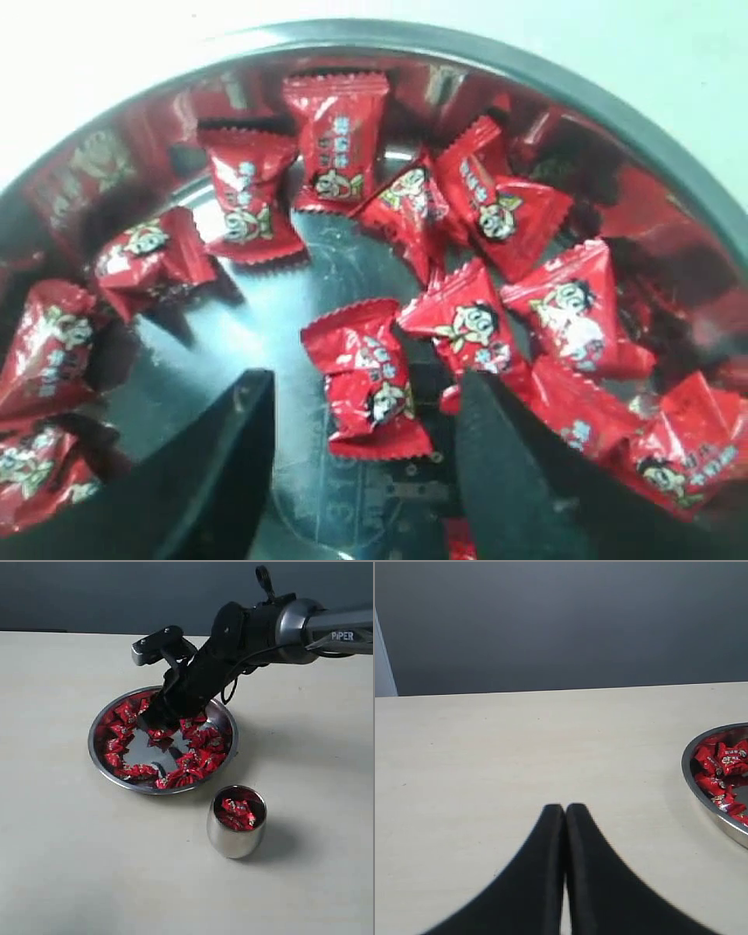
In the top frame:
Input: How far apart are the fingertips and the red candies at [366, 375]?
(a) 3 cm
(b) 2 cm
(c) 6 cm
Output: (a)
